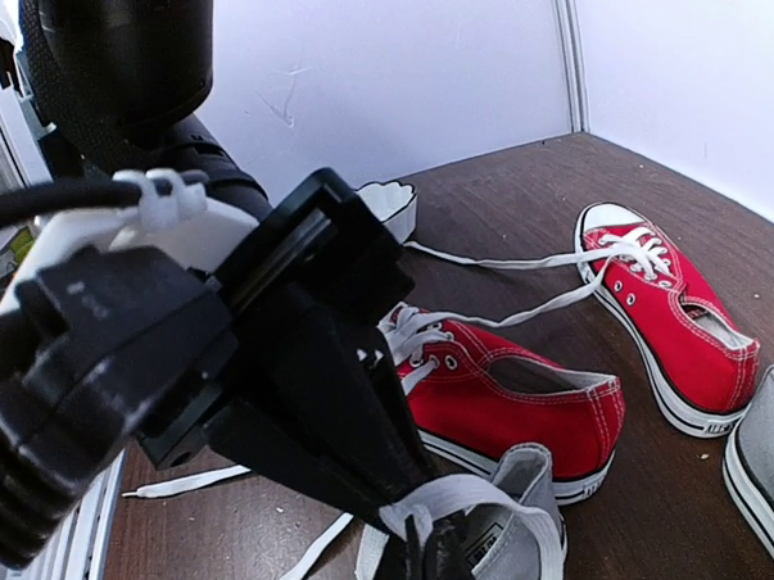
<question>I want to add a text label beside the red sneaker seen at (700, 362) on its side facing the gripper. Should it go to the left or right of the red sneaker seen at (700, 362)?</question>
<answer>left</answer>
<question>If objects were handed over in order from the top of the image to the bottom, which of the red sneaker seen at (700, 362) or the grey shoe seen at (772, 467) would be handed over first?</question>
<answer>the red sneaker</answer>
